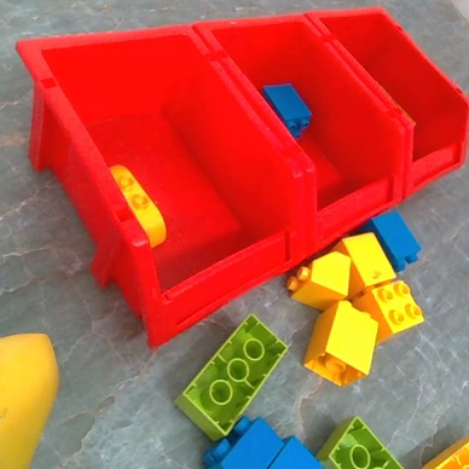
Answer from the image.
(1) Is the green brick at [225, 387] too wide for the robot's fingers, which open to 1.7cm? Yes or no?
Solution: Yes.
(2) Judging by the image, which way, down or up, should the green brick at [225, 387] go to reach the orange-yellow brick at [391, 305]?
Solution: Up.
(3) Would carrying the blue brick at [283, 99] to the green brick at [225, 387] move it farther from the camera or closer to the camera?
Solution: Closer.
(4) Determine whether the orange-yellow brick at [391, 305] must move left or right to become horizontally centred in the image.
Solution: Left.
(5) Given that the blue brick at [283, 99] won't move, must the orange-yellow brick at [391, 305] go left or right to reach it?
Solution: Left.
(6) To reach the green brick at [225, 387], does the orange-yellow brick at [391, 305] need to go left or right, judging by the image?
Solution: Left.
(7) Using the blue brick at [283, 99] as the origin, is the orange-yellow brick at [391, 305] up or down along the image's vertical axis?
Solution: Down.
